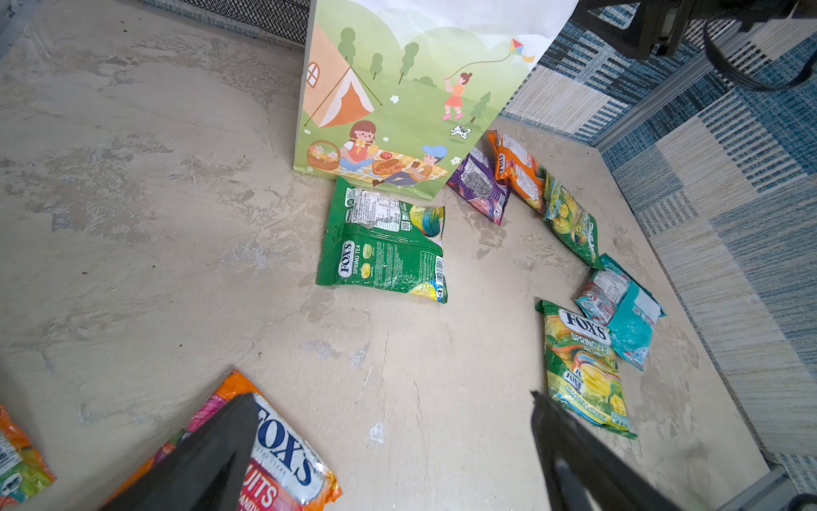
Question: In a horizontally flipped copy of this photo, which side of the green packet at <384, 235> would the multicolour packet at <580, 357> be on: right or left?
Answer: left

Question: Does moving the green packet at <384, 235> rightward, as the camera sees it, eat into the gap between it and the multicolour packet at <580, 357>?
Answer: yes

